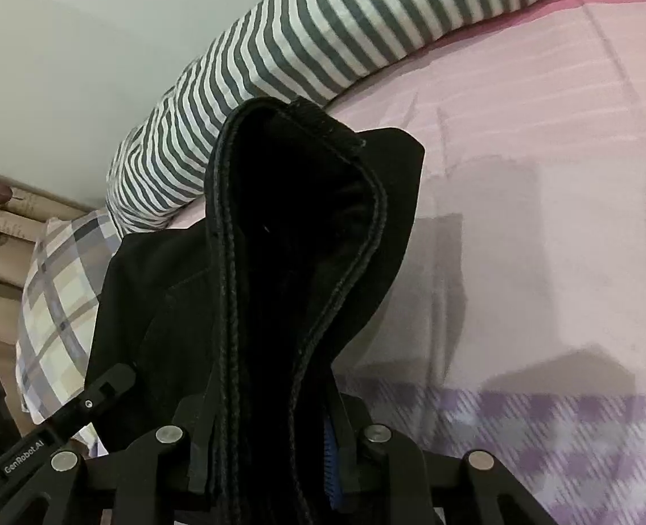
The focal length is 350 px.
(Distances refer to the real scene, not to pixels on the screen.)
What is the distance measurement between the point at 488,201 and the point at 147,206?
0.39 meters

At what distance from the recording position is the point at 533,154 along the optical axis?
0.16m

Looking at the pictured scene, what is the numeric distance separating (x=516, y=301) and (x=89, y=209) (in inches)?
41.54

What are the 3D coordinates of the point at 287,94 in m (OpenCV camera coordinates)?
(-0.025, -0.141, 0.270)

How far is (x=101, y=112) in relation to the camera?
1.659 feet

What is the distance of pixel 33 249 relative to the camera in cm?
73.0

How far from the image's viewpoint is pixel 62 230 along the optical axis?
63.9 centimetres

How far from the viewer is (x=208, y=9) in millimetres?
340

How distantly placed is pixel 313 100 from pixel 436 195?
0.482 feet

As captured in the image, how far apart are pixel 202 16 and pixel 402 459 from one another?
19.16 inches

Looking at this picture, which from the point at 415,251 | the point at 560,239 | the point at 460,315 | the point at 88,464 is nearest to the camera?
the point at 88,464

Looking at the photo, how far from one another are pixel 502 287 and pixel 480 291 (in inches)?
0.48

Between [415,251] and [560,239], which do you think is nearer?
[560,239]

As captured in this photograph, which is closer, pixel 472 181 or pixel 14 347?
pixel 472 181

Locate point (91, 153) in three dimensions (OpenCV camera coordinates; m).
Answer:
(-0.491, -0.248, 0.615)

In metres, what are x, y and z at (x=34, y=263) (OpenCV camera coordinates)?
(-0.676, -0.007, 0.625)

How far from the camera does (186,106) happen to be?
0.991 ft

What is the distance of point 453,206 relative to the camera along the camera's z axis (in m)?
0.19

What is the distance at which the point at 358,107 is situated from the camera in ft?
0.87

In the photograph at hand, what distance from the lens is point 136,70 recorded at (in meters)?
0.43

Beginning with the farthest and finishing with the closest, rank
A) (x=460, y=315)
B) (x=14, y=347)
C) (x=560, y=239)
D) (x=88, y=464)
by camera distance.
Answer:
(x=14, y=347), (x=460, y=315), (x=560, y=239), (x=88, y=464)

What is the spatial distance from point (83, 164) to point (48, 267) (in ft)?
0.83
